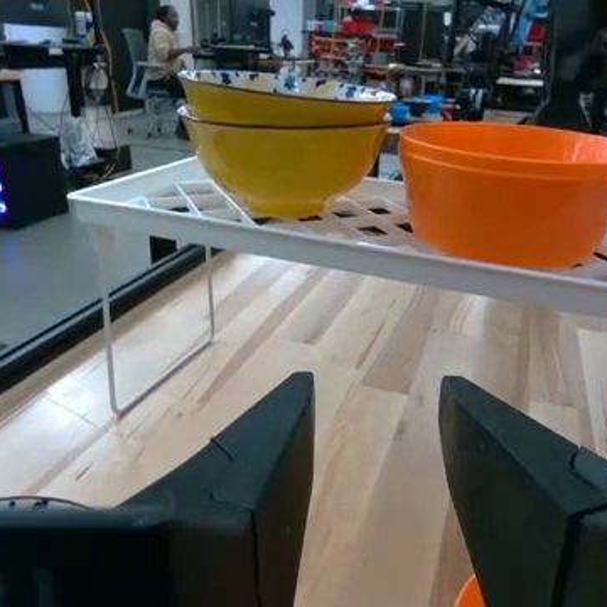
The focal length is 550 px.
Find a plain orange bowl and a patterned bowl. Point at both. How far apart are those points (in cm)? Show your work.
Plain orange bowl: at (508, 218), depth ≈ 24.2 cm
Patterned bowl: at (235, 98), depth ≈ 26.6 cm
Gap across the image ≈ 14.1 cm
Depth gap = 26.6 - 24.2 = 2.4 cm
Total distance = sqrt(gap across the image^2 + depth gap^2) = sqrt(14.1^2 + 2.4^2) = 14.3 cm
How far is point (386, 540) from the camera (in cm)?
29.4
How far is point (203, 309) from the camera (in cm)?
52.8
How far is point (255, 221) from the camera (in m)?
0.314
